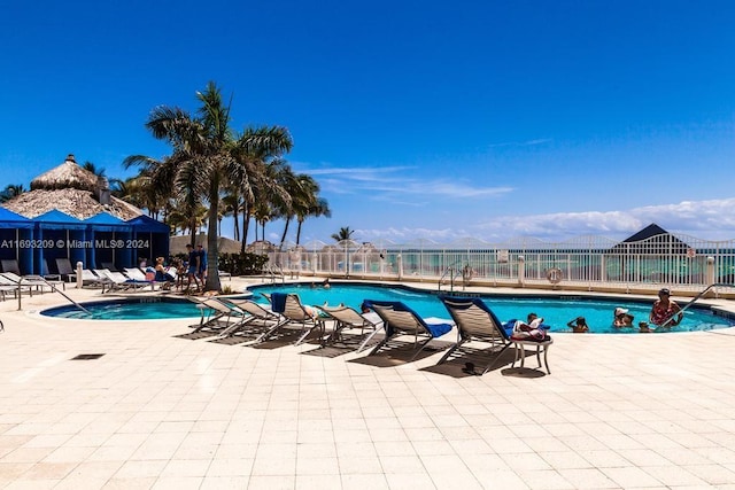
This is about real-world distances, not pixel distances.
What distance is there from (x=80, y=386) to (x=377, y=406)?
10.3ft

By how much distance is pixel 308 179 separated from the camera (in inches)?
1284

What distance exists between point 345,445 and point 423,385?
72.1 inches

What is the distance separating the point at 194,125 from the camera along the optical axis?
1469 cm

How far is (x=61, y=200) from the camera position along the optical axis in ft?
74.2

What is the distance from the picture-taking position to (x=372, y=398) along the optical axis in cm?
488

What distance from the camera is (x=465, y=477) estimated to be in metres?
3.15

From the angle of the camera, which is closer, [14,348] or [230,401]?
[230,401]

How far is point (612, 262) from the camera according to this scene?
15.9 m

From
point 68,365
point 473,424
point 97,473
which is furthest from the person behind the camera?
point 68,365

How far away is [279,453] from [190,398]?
172cm

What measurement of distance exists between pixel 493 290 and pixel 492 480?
13924 millimetres

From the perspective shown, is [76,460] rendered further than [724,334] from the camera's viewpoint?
No

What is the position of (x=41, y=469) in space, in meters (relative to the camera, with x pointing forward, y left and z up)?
(3.28, 2.08, -1.44)

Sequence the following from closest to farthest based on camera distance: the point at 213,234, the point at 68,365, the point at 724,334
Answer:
the point at 68,365, the point at 724,334, the point at 213,234

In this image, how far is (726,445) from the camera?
3.64m

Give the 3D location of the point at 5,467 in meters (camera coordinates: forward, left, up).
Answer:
(3.31, 2.33, -1.44)

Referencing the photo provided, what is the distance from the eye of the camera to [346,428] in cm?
405

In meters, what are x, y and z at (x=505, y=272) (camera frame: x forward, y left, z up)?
(17.91, -4.82, -0.96)

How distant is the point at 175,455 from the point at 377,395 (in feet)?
6.66

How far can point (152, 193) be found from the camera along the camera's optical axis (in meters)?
15.0

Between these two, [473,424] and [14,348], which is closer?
[473,424]

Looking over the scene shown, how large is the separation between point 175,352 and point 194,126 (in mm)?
9354
